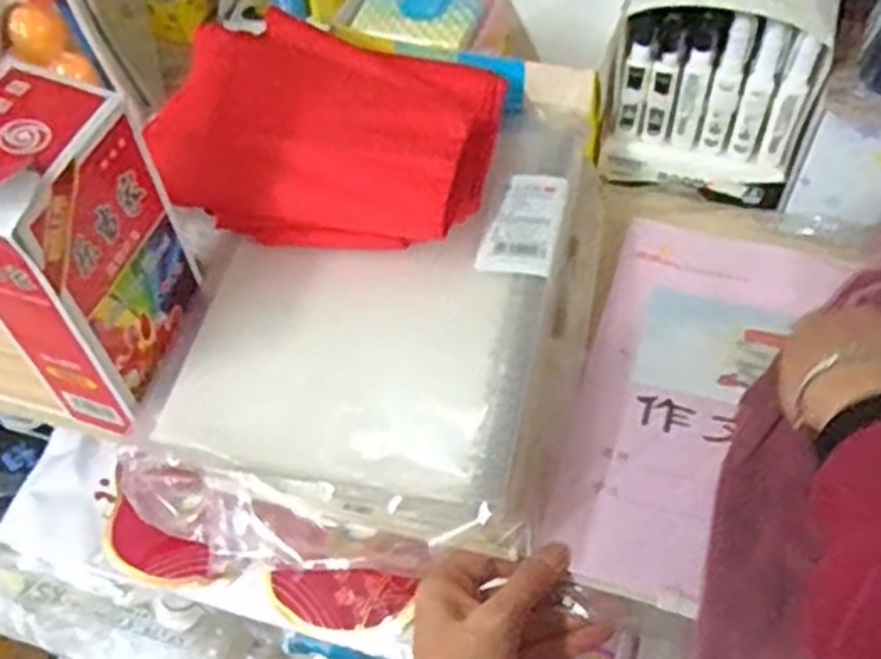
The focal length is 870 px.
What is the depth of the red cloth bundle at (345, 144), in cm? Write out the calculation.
Edge pixels: (158, 109), (481, 203)
True size ≈ 20.5 cm
Size in pixels = sqrt((481 - 158)^2 + (203 - 109)^2) = 336 px
Distance = focal length * true size / size in pixels = 870 * 20.5 / 336 = 53.1 cm
